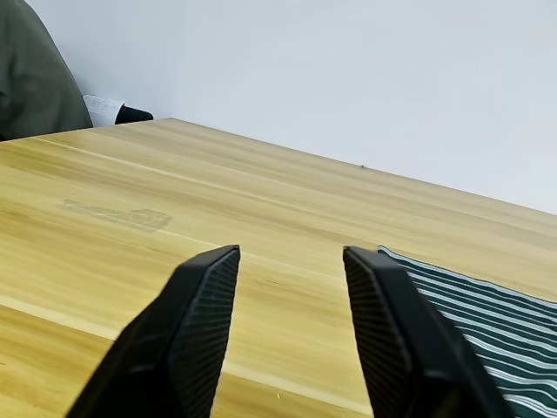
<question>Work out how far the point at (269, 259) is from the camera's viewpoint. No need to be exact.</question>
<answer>Approximately 14 inches.</answer>
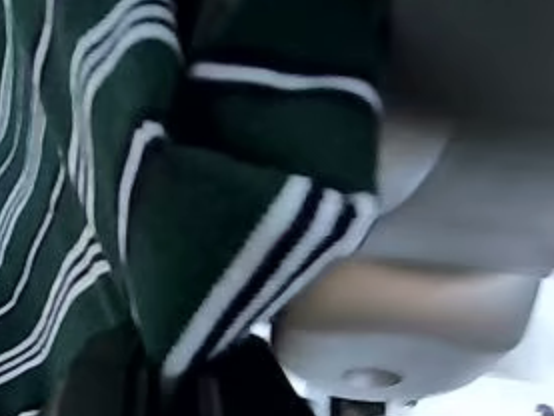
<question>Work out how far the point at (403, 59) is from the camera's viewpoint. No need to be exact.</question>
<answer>Approximately 3 inches.</answer>
